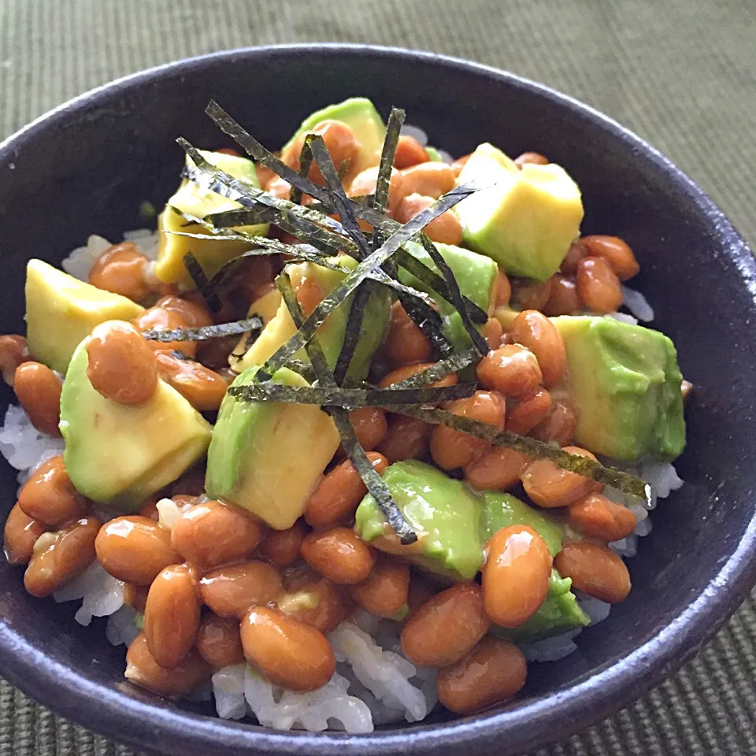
- How far from the sticky bean at x=515, y=575 is the yellow avocado piece at x=126, y=439?
- Around 5.2 cm, point to point.
- What's the depth to the sticky bean at x=515, y=575?
- 14.5 cm, roughly.
- Is the surface at x=637, y=302 at a shallower depth than the black seaweed strip at x=349, y=429? Return a boolean.
- false
- Determine whether the yellow avocado piece at x=126, y=439 is positioned at a distance of less than 10 cm from the camera. Return a boolean.
- false
- What's the camera depth reading for the surface at x=724, y=572?
- Roughly 15.2 cm.
- how far behind the surface at x=472, y=431, depth-wise, is the surface at x=158, y=192?
- Around 5.2 cm, I think.
- Quick check: how far is the black seaweed strip at x=349, y=429 from the surface at x=158, y=192?
- I'd say 7.4 cm.
- Tell me how far it is between the surface at x=724, y=572 and the surface at x=637, y=302.
- Best guess: 5.7 cm.
